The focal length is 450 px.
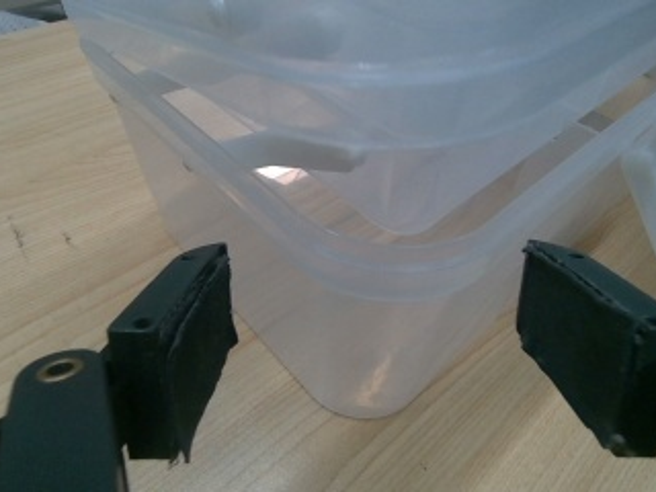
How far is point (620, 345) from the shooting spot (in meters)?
0.070

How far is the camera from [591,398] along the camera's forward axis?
0.077 m

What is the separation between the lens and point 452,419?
0.576 ft

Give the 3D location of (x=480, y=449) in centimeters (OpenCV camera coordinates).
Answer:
(5.8, 7.8, 16.8)

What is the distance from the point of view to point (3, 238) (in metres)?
0.235

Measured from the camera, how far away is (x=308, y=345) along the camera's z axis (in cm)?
15.8

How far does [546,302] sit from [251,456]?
124 mm

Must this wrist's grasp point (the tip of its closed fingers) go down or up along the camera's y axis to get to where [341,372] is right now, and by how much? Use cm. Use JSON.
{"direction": "down", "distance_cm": 3.8}

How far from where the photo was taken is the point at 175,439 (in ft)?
0.235

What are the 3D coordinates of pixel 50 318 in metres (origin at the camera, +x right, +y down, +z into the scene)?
(-0.127, 0.033, 0.203)

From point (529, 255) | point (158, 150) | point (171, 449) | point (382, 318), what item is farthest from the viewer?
point (158, 150)

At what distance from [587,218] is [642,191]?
0.046 metres

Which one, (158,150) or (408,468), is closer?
(408,468)

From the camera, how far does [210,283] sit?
0.088 m

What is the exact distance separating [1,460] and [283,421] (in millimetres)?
133

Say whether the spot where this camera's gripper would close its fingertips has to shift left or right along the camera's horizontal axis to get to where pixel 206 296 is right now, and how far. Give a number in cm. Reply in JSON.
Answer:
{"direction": "left", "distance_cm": 3.4}

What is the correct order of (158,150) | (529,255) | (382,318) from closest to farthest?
(529,255) → (382,318) → (158,150)

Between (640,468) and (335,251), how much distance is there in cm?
15.1

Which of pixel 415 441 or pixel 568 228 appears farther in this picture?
pixel 568 228

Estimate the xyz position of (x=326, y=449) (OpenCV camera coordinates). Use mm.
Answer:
(0, 77, 167)

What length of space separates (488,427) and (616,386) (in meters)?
0.115

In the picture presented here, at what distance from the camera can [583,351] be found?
0.079 m

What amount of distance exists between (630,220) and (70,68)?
42.4 centimetres

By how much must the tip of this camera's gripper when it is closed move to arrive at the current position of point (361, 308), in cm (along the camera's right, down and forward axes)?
(-0.1, 1.2, 1.5)

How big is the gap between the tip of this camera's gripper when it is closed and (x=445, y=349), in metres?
0.077

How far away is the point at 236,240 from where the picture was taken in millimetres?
169

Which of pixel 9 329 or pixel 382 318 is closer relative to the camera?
pixel 382 318
